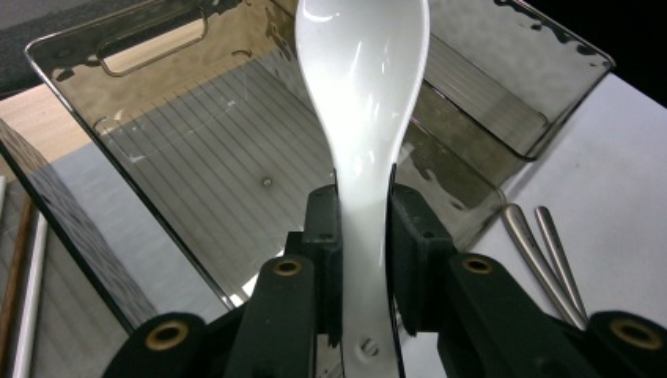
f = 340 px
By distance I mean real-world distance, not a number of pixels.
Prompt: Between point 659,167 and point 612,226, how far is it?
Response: 102 millimetres

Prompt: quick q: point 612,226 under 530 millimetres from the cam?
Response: yes

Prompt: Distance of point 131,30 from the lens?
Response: 238 millimetres

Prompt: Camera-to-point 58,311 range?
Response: 204 millimetres

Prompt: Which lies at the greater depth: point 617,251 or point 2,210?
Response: point 617,251

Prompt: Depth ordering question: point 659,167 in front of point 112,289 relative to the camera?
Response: no

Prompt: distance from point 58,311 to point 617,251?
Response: 411 millimetres

